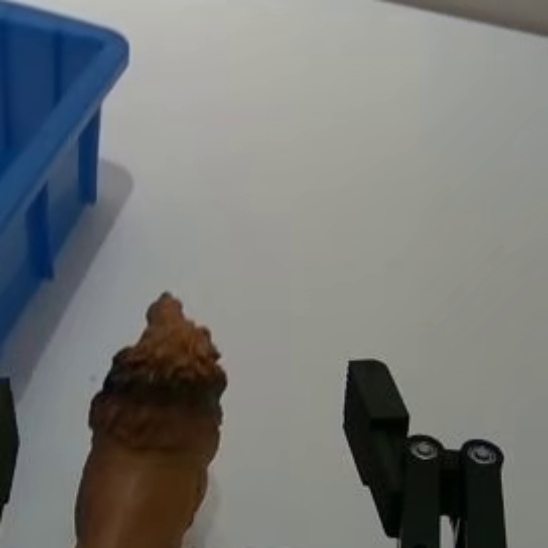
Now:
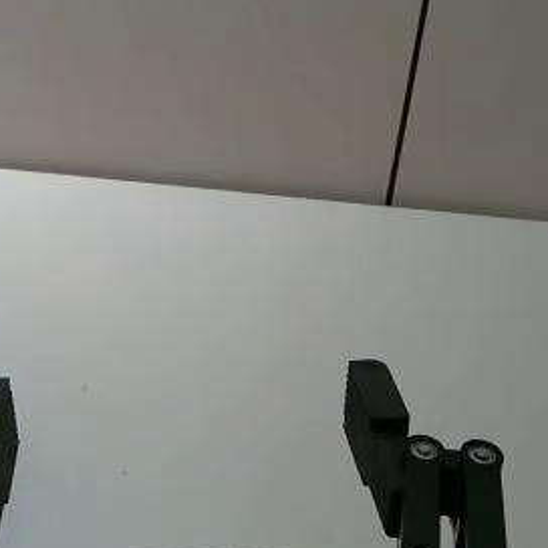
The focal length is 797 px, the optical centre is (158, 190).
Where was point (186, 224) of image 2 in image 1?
[329, 29]
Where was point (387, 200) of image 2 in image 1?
out of view
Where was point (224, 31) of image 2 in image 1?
out of view
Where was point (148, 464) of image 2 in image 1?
[284, 266]
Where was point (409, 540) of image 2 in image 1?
on the gripper
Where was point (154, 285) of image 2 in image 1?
[293, 85]
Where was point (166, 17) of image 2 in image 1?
out of view
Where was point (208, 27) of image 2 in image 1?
out of view
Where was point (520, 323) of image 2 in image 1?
out of view
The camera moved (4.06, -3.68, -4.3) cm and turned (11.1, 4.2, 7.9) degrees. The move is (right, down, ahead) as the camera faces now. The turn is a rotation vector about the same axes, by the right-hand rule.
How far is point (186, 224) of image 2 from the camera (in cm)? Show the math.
Same point in image 1: (329, 29)
Lens distortion: small
Corrected for the turn = (329, 29) rotated by (-11.1, -4.2, -7.9) degrees = (253, 169)
Shift in x = 253 - 186 = 67 px
Pixels from centre = 253 - 158 = 95 px
Depth = (focal length * move right - pixels from centre * move ahead) / shift = (797 * 4.06 - 95 * (-4.3)) / 67 = (3235.82 - (-408.5)) / 67 = 3644.32 / 67 = 54.4 cm
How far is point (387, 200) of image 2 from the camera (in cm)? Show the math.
Same point in image 1: out of view, so can't triangulate
Estimated depth ~ 56.9 cm
